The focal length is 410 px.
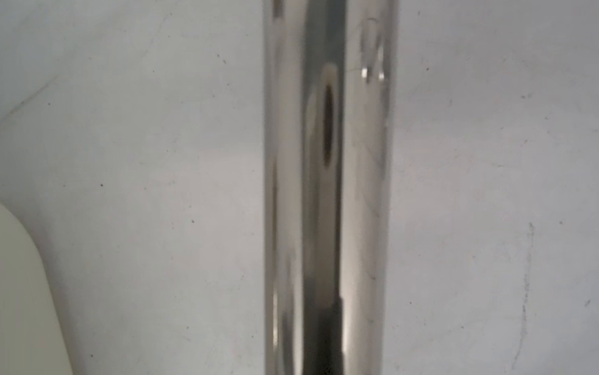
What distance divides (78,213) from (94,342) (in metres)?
0.056

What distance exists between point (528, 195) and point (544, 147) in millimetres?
20

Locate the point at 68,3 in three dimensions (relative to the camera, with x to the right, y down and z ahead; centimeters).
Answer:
(-9.9, -7.4, 18.8)

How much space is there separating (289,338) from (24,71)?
0.185 meters

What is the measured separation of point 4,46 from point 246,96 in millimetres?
108

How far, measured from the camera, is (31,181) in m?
0.191

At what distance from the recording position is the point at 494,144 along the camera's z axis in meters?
0.174

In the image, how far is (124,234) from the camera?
188 millimetres

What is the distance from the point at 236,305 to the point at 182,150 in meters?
0.069

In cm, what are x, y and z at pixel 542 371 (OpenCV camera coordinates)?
(11.0, 7.7, 17.5)

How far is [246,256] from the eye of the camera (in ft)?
0.605

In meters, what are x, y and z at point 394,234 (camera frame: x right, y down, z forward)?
(0.043, 0.019, 0.178)

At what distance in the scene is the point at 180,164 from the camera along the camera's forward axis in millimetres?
185

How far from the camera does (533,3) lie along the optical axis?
171mm

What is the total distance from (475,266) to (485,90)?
0.235 ft

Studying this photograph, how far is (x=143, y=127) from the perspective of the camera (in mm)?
186

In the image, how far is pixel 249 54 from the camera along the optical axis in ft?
0.596

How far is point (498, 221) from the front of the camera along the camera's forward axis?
0.175 m
